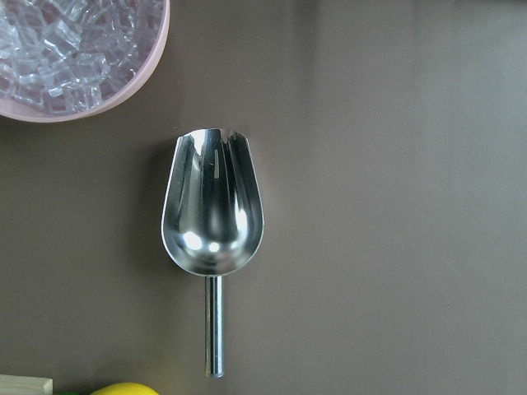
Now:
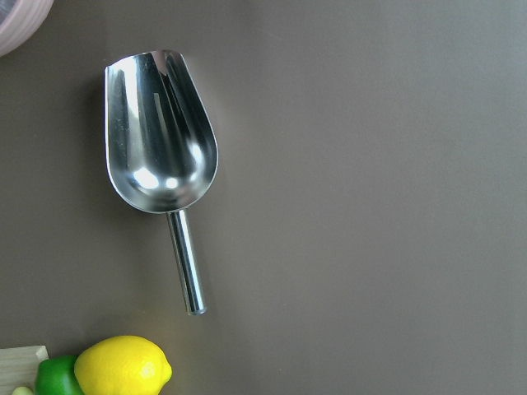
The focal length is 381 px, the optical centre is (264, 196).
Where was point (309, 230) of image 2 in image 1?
[327, 311]
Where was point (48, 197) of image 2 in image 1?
[94, 238]
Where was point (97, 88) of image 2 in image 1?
[164, 150]
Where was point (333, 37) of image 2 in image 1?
[378, 145]
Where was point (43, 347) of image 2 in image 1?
[50, 381]
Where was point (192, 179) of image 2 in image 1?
[232, 247]
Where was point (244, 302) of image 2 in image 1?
[253, 369]
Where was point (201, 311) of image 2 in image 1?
[219, 375]
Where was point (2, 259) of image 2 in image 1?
[34, 287]
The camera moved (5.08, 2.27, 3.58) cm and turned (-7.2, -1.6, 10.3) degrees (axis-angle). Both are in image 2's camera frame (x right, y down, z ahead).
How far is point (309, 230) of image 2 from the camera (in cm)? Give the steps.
Same point in image 1: (327, 311)
Lens distortion: small
Corrected for the turn = (327, 311) rotated by (7.2, 1.6, -10.3) degrees = (351, 248)
Disparity in x = 351 − 309 = 42 px
Pixels from centre = 351 − 264 = 87 px
Depth = (focal length × move right − pixels from centre × move ahead) / disparity = (381 × 5.08 − 87 × 3.58) / 42 = (1935.48 − 311.46) / 42 = 1624.02 / 42 = 38.7 cm
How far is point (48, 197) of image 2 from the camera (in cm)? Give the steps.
Same point in image 1: (94, 238)
Lens distortion: small
Corrected for the turn = (94, 238) rotated by (7.2, 1.6, -10.3) degrees = (114, 218)
Disparity in x = 114 − 48 = 66 px
Pixels from centre = 114 − 264 = -150 px
Depth = (focal length × move right − pixels from centre × move ahead) / disparity = (381 × 5.08 − (-150) × 3.58) / 66 = (1935.48 − (-537)) / 66 = 2472.48 / 66 = 37.5 cm
